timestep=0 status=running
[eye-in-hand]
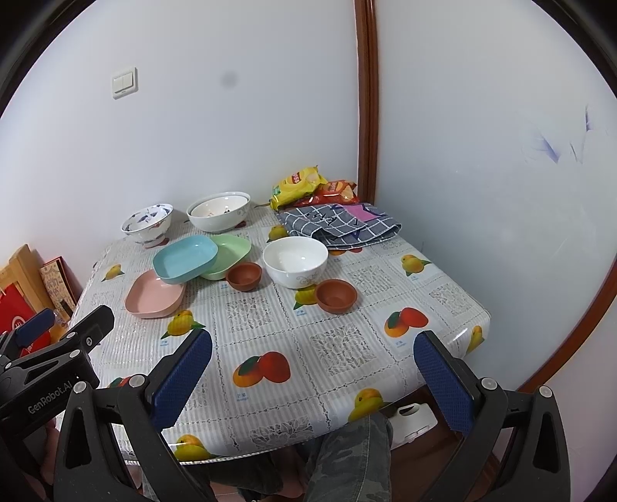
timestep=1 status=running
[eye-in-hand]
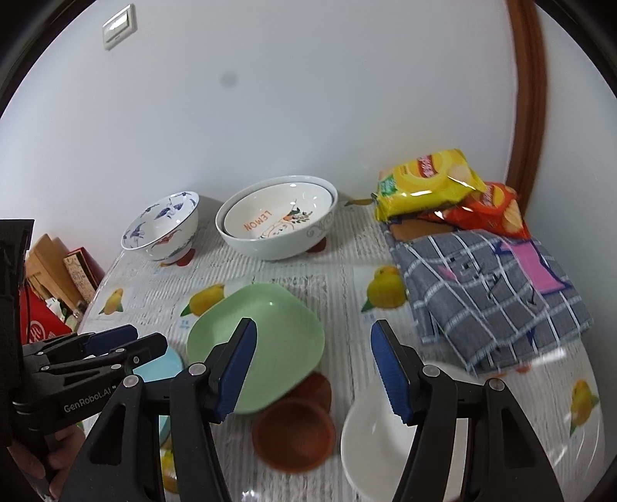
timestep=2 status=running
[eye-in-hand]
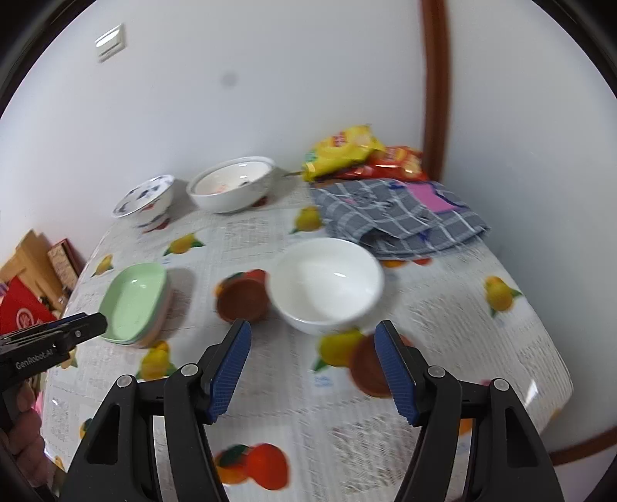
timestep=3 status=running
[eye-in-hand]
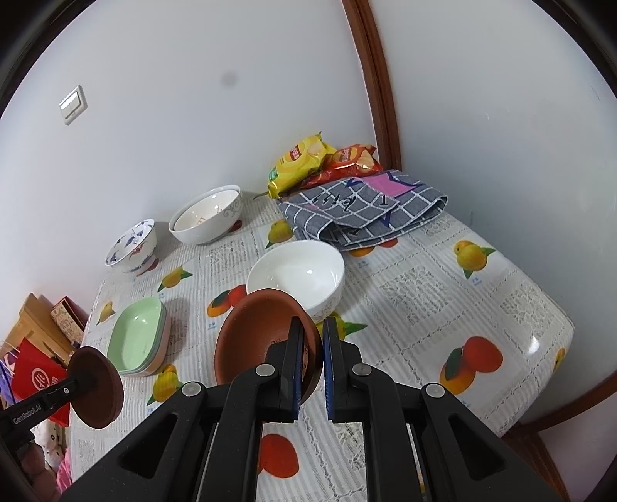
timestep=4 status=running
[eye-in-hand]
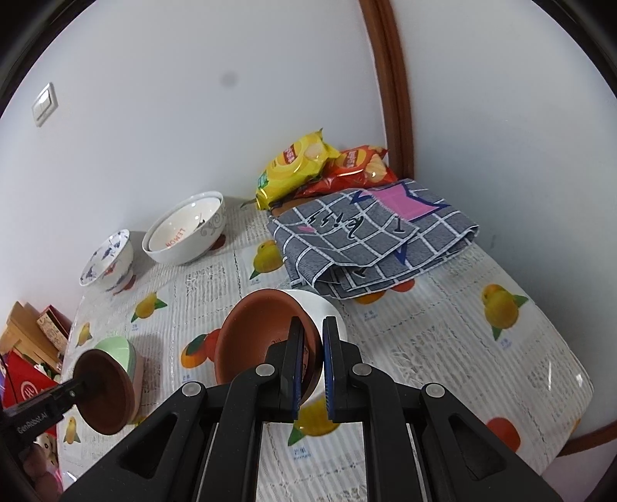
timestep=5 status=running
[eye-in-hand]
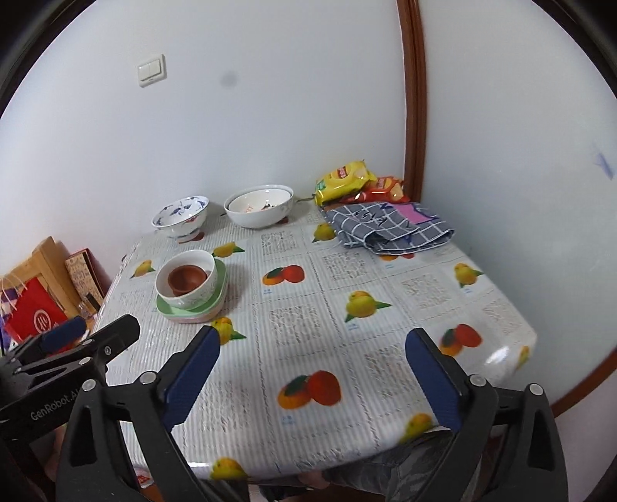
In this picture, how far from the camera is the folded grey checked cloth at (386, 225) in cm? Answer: ~54.5 cm
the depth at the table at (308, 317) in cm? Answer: ~38.7 cm
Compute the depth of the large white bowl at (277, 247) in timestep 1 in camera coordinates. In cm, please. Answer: ~31.2 cm
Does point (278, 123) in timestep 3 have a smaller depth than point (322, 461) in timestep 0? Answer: nope
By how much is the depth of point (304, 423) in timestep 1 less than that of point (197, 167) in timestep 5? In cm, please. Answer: 44.9 cm
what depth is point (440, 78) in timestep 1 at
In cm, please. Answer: ~29.0 cm
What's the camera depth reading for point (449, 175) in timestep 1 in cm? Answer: ~29.7 cm
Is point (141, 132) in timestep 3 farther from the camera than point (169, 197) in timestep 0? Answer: nope
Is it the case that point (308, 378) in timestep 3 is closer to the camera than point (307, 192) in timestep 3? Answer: yep
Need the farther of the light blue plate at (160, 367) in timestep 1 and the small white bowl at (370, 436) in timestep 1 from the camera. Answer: the light blue plate
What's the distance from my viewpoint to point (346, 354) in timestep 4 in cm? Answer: ~9.2 cm
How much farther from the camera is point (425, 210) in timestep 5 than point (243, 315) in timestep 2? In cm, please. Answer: 30.6 cm
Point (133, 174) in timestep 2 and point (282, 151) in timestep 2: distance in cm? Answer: ~43.0 cm
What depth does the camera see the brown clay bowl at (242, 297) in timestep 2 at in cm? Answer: ~29.1 cm
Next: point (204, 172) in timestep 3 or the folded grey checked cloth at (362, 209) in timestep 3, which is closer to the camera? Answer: the folded grey checked cloth at (362, 209) in timestep 3
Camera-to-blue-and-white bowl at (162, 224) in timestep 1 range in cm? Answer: ~44.4 cm
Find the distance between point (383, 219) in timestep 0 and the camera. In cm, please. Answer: ~59.6 cm
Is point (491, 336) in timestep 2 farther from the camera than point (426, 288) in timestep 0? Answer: nope
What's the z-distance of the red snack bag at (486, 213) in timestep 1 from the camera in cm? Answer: ~29.7 cm
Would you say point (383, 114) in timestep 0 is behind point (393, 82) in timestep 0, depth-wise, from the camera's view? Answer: yep
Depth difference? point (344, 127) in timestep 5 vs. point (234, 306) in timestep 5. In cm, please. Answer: ~24.9 cm
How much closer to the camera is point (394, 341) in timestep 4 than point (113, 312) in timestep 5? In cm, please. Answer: 15.7 cm
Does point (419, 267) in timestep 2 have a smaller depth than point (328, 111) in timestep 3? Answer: yep
